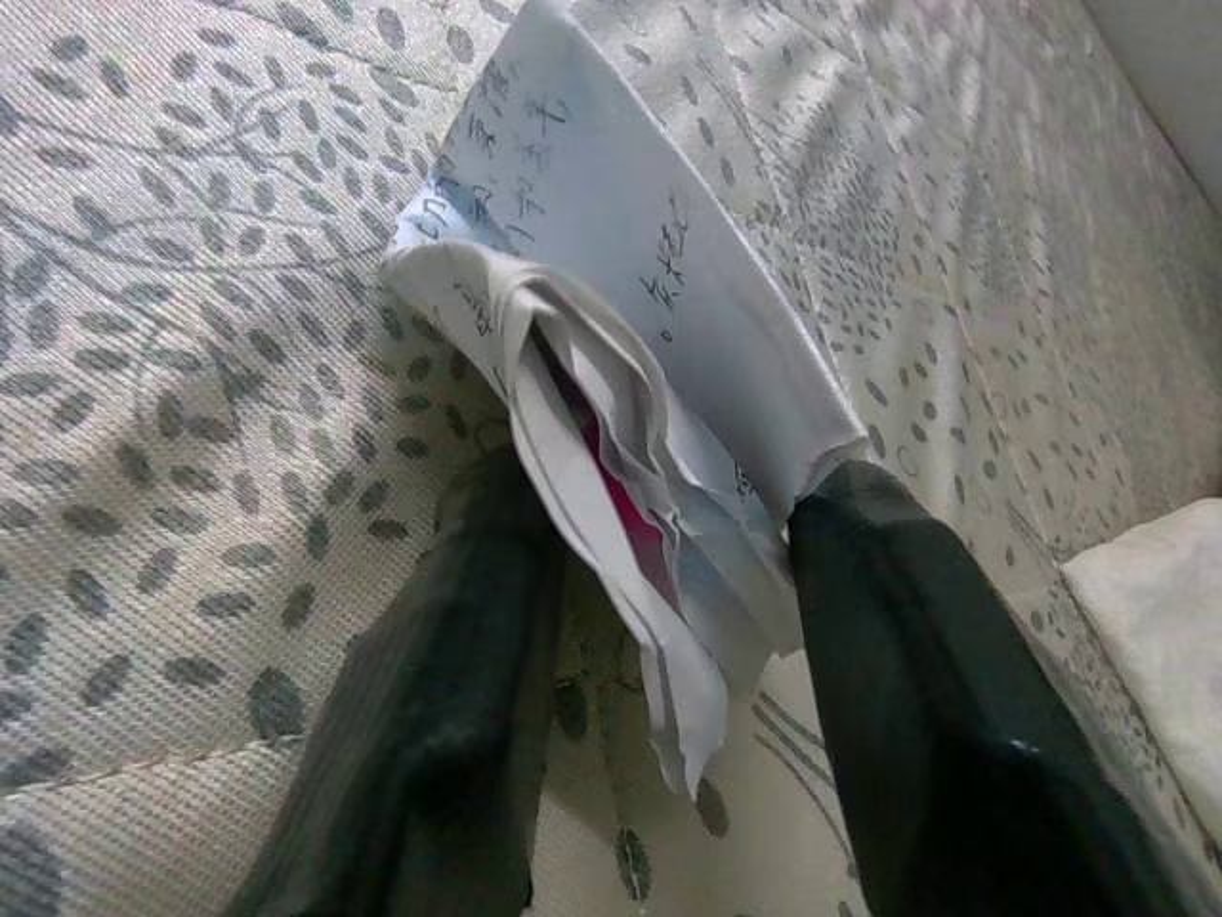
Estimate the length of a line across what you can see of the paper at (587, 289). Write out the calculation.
True span ~ 9.0 cm
Opposite edges: (476, 91), (791, 650)
Span in pixels = sqrt((791 - 476)**2 + (650 - 91)**2) = 642 px
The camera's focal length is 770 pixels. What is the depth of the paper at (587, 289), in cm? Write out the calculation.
Distance = focal length * true span / span in pixels = 770 * 9.0 / 642 = 10.8 cm
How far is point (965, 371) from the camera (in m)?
0.246
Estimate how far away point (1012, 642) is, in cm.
6.4
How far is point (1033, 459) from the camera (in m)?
0.260
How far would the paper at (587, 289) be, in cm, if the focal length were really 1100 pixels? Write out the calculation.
Distance = focal length * true span / span in pixels = 1100 * 9.0 / 642 = 15.4 cm
